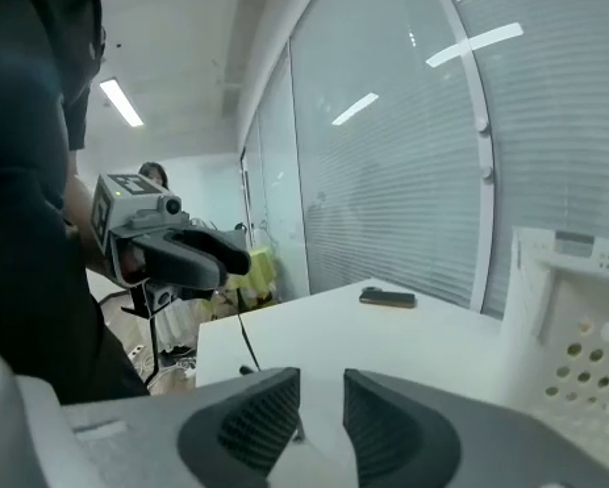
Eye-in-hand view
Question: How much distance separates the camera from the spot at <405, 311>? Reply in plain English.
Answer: 44.4 centimetres or so.

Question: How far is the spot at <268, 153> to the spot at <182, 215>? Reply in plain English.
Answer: Close to 207.8 centimetres.

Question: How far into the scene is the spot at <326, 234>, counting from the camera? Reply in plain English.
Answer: It's roughly 113.4 centimetres from the lens.

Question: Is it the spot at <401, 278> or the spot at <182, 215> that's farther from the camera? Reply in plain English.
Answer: The spot at <401, 278> is further.

